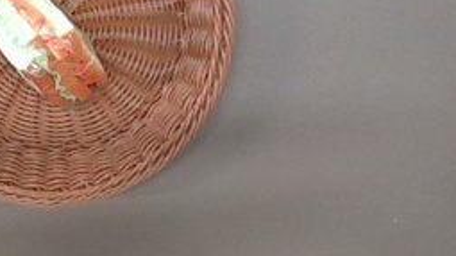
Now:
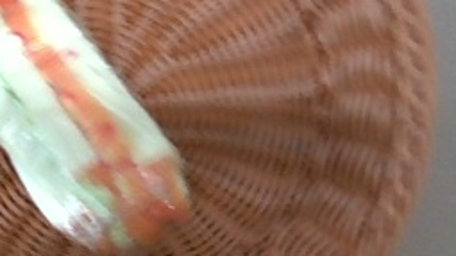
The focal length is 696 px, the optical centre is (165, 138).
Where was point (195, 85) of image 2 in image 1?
[105, 5]
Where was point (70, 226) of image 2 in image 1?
[27, 70]
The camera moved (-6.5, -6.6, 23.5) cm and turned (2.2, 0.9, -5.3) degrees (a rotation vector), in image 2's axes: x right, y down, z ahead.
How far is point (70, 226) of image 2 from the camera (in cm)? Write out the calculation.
Same point in image 1: (27, 70)
Lens distortion: small
Without the rotation = (27, 70) rotated by (-2.2, -0.9, 5.3) degrees = (22, 84)
Disparity in y = 84 − 226 = -142 px
Pixels from centre = 84 − 138 = -54 px
Depth = (focal length × move down − pixels from centre × move ahead) / disparity = (696 × (-6.6) − (-54) × 23.5) / (-142) = (-4593.6 − (-1269)) / (-142) = -3324.6 / (-142) = 23.4 cm
